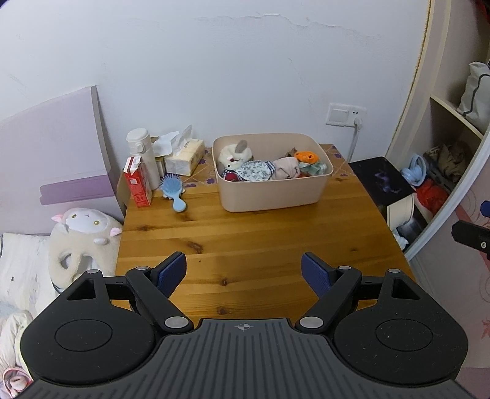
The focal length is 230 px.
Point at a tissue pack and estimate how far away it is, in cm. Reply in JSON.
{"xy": [182, 162], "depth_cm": 64.5}
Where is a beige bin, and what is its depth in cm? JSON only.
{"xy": [271, 194], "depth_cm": 54.6}
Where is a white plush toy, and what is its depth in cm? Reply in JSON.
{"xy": [82, 232], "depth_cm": 57.0}
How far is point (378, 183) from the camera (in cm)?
80.5
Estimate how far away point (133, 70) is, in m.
0.496
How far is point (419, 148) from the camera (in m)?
0.902
